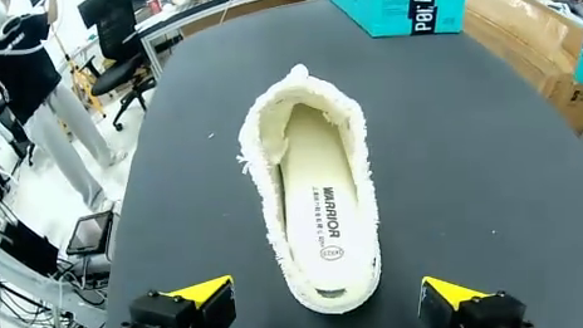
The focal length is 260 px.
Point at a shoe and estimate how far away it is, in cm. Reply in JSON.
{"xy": [302, 135], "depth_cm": 25.9}
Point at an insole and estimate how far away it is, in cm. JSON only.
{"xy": [329, 251], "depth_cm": 19.6}
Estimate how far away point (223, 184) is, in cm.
28.2
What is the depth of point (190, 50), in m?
0.55
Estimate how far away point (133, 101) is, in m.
2.03
